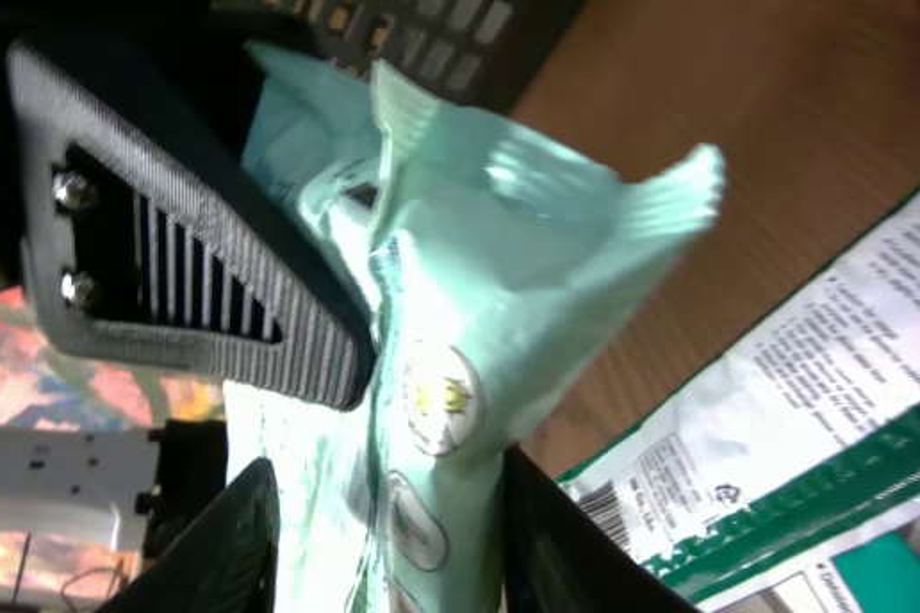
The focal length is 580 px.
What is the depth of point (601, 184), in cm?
7.1
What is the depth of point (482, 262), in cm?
6.7
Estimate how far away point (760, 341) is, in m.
0.213
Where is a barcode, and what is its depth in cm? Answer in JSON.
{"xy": [599, 499], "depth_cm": 25.6}
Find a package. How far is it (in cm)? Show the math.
Position in the image: (778, 467)
Endpoints: (754, 327), (910, 520)
Size in the image = sqrt((910 - 754)**2 + (520 - 327)**2) = 248 px
True size ~ 7.6 cm
Depth = focal length * true size / size in the image = 580 * 7.6 / 248 = 17.8 cm
